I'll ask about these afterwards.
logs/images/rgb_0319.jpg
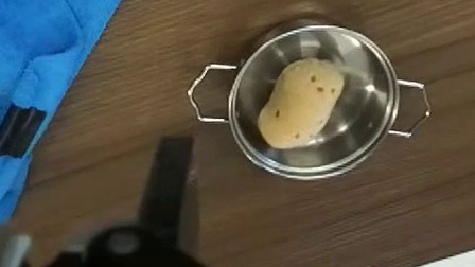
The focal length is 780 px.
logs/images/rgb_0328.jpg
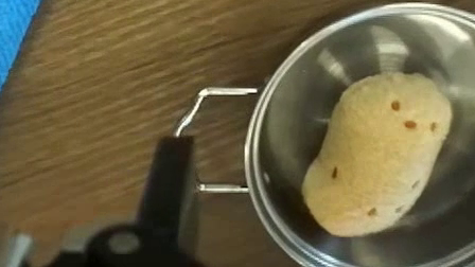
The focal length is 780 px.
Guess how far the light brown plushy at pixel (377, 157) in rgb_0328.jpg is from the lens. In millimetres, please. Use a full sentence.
The distance from the camera to the light brown plushy at pixel (377, 157) in rgb_0328.jpg is 258 millimetres.
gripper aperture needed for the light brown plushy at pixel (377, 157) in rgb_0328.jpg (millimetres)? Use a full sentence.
A grasp on the light brown plushy at pixel (377, 157) in rgb_0328.jpg requires a jaw opening of about 38 millimetres.
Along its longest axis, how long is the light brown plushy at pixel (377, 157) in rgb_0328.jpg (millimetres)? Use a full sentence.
The longest side of the light brown plushy at pixel (377, 157) in rgb_0328.jpg is approximately 62 millimetres.
